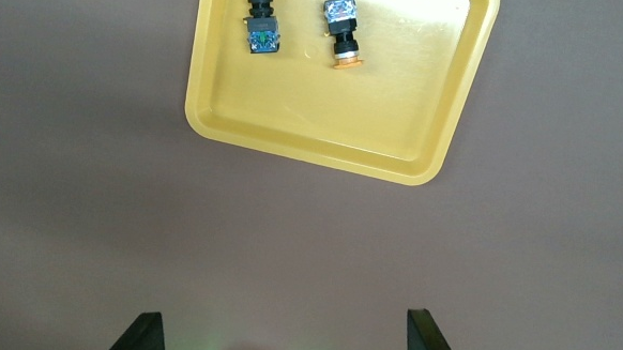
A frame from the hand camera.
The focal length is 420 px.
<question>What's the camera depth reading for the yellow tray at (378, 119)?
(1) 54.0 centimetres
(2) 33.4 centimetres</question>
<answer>1</answer>
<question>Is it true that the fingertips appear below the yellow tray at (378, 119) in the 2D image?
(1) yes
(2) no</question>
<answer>1</answer>
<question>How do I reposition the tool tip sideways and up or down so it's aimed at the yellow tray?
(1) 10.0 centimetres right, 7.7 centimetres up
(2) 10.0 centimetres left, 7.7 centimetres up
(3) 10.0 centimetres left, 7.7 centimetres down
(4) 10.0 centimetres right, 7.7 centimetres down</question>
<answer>1</answer>
